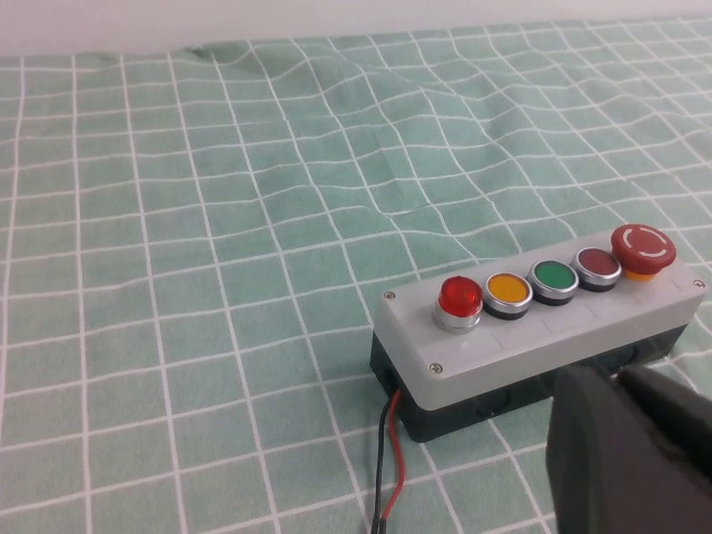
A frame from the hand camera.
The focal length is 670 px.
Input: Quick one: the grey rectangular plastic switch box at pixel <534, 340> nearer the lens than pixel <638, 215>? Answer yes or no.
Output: yes
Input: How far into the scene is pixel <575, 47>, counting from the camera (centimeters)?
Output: Looks like 78.9 centimeters.
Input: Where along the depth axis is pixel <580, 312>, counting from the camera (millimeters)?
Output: Somewhere near 401 millimeters.
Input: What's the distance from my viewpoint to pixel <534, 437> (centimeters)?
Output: Estimated at 41.1 centimeters.
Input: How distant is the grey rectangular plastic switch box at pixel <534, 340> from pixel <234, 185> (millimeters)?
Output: I get 298 millimeters.
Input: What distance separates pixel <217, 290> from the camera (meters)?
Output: Maybe 0.483 meters.
